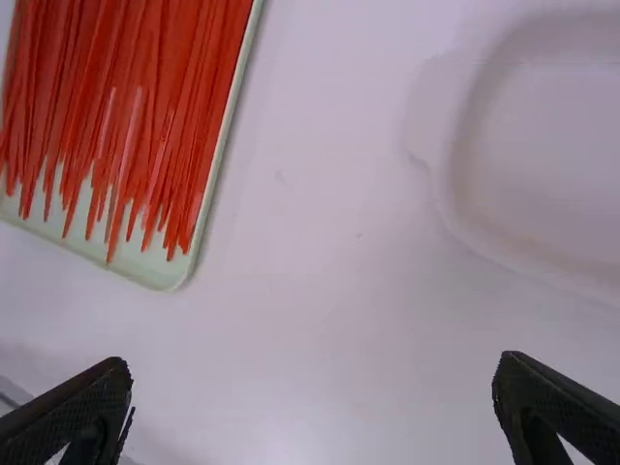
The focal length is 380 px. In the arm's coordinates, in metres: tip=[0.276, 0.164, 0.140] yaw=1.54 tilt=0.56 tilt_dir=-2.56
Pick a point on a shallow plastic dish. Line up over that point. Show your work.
Shallow plastic dish: pixel (542, 175)
Spot straight below the gripper: (401, 286)
Offset right in the picture ≈ 0.085 m
Offset up in the picture ≈ 0.071 m
Picture right, in the arm's axes = (cos(yaw), sin(yaw)) = (cos(1.54), sin(1.54)) = (0.031, 1.000)
Picture up, in the arm's axes = (-sin(yaw), cos(yaw)) = (-1.000, 0.031)
Move = offset right × picture right + offset up × picture up = 0.085 × (0.031, 1.000) + 0.071 × (-1.000, 0.031) = (-0.068, 0.087) m
Target = tip + move = (0.276, 0.164) + (-0.068, 0.087) = (0.208, 0.251) m
Distance to move = √((-0.068)² + 0.087²) = 0.110 m
Lined up before the move (within 0.02 m)? 0.110 ≥ 0.02, so no
